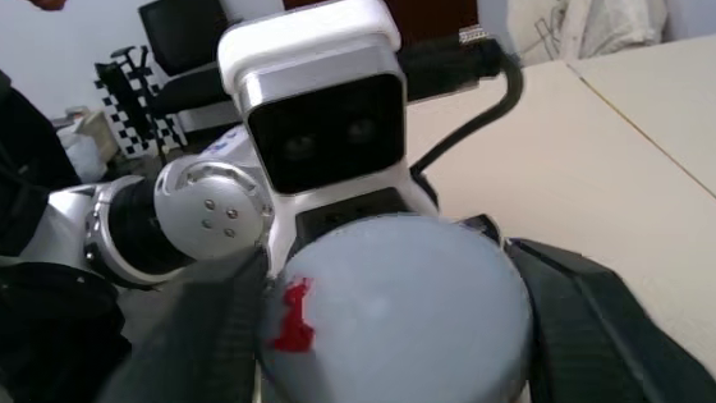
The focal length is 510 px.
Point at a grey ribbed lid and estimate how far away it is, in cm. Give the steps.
Pixel: (417, 306)
Edges: (264, 320), (527, 348)
Size in the image = √((527 - 264)² + (348 - 320)²) = 264 px
Real size ≈ 4.3 cm
Depth = focal length × real size / size in the image = 510 × 4.3 / 264 = 8.3 cm
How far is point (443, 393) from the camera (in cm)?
7.2
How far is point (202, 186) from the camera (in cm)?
24.1
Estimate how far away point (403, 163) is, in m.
0.152
